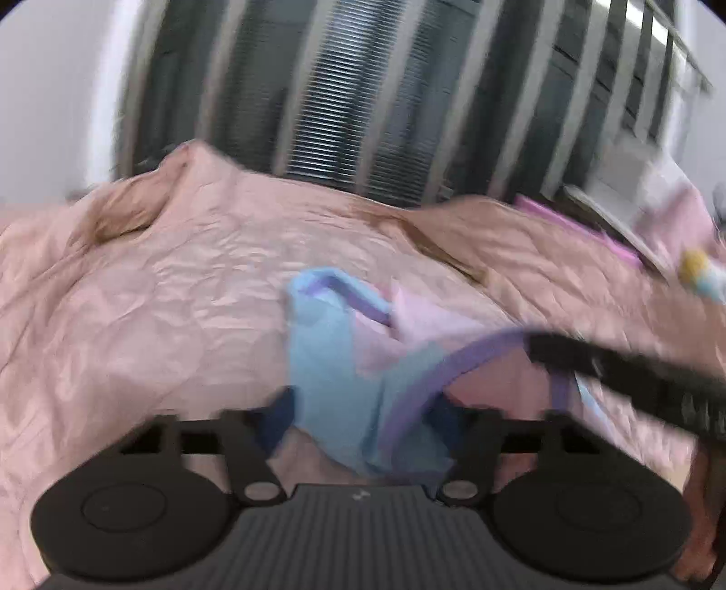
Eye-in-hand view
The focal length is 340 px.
depth order pixel (367, 306) vs pixel (576, 154) - farther: Pixel (576, 154).
deeper of pixel (641, 214) and pixel (156, 69): Pixel (641, 214).
camera-nearest of pixel (94, 324) and pixel (469, 355): Pixel (469, 355).
3D dist pixel (94, 324) to pixel (576, 154): 85.3 cm.
lens-to-pixel (320, 365) distance: 21.9 cm.
